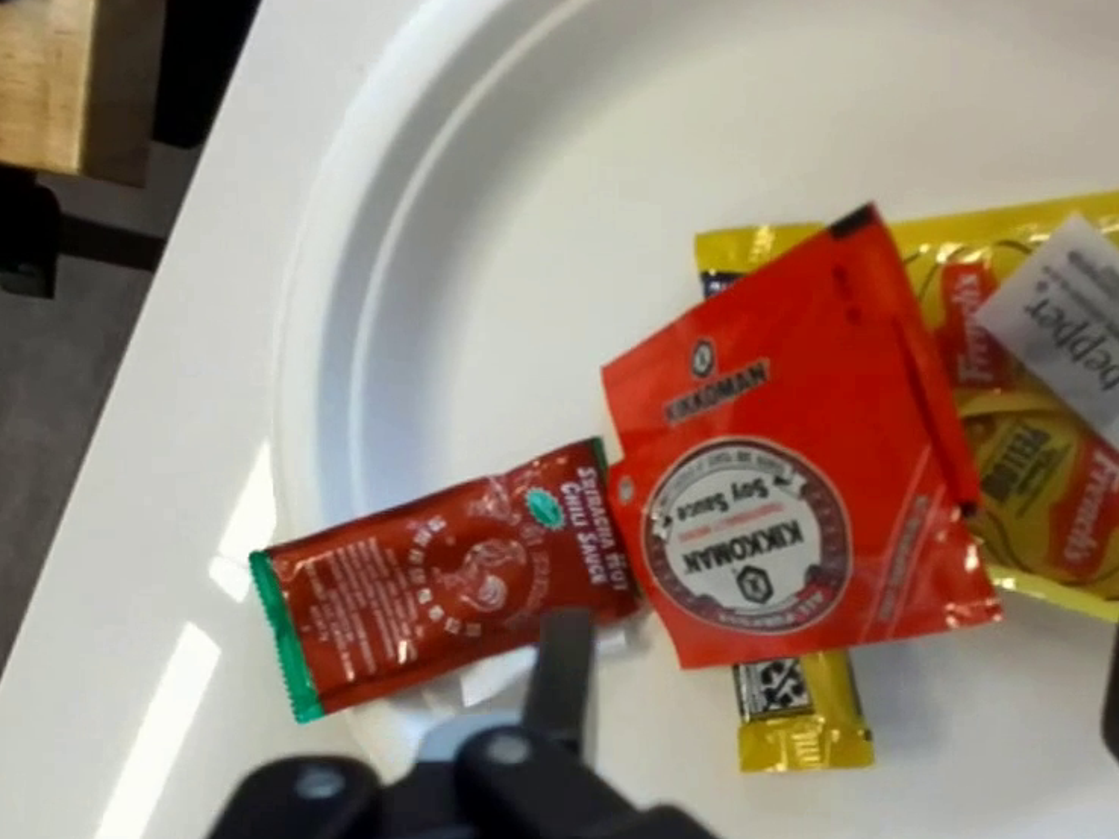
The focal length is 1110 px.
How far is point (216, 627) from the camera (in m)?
0.267
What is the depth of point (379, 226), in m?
0.224
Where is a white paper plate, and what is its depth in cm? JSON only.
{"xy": [492, 276], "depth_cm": 23.3}
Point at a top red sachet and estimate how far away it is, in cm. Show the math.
Pixel: (796, 457)
Edge pixels: (732, 285), (841, 647)
Span in pixels = sqrt((841 - 732)^2 + (647 - 285)^2) = 378 px
Physical span: about 6.4 cm
Distance = focal length * physical span / span in pixels = 1110 * 6.4 / 378 = 18.8 cm
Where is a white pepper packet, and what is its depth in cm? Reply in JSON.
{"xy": [1109, 331], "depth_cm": 19.6}
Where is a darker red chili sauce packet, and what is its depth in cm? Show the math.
Pixel: (446, 580)
Edge pixels: (276, 639), (613, 524)
Span in pixels = sqrt((613 - 276)^2 + (639 - 524)^2) = 356 px
Physical span: about 7.4 cm
Distance = focal length * physical span / span in pixels = 1110 * 7.4 / 356 = 23.1 cm
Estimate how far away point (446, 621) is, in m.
0.228
